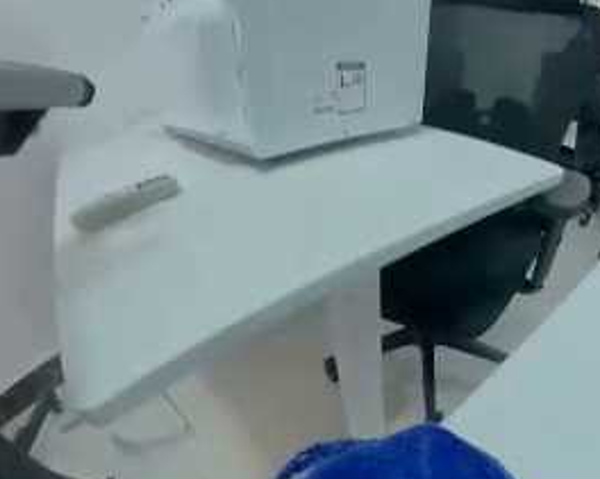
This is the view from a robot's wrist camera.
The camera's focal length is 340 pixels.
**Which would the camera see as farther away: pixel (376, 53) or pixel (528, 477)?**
Pixel (376, 53).

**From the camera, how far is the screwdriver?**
No screwdriver visible.

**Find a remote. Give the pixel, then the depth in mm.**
(126, 198), 417 mm

